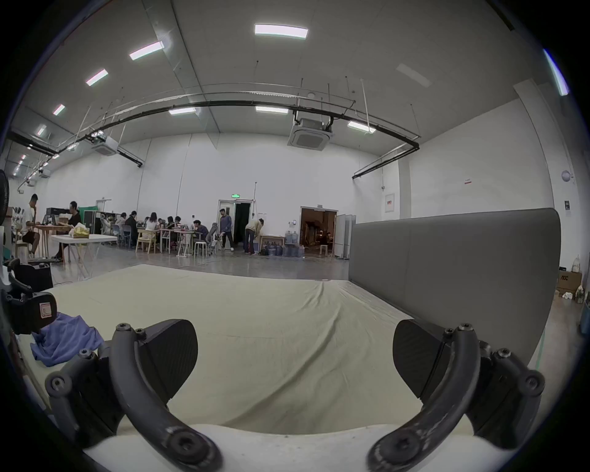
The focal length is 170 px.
> From where the camera sits, does point (316,187) lie nearer than point (154,226)? True or false?
false
> From where the camera sits, does point (264,264) lie nearer than point (415,195)? True or false?
true
> From where the camera sits, does point (324,228) lie nearer than point (254,196)? True or false?
false
> Distance of point (196,147) from the lens?
6.52 metres
> How far apart are point (196,147) and point (154,226) in real space, point to point?
4.39 metres
> I need the actual distance from point (264,264) to point (316,187), not the on-screen one.
4.34 metres
> Point (254,196) to point (415,195), how far?
7.12 metres
